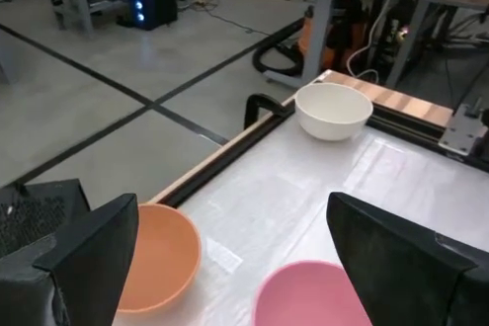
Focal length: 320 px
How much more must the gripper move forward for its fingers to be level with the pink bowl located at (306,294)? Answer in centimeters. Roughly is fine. 20 cm
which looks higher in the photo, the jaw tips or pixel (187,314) the jaw tips
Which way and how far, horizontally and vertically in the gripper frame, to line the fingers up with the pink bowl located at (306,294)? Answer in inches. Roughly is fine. 4 in to the right, then 9 in down
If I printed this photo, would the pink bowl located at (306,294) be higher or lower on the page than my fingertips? lower
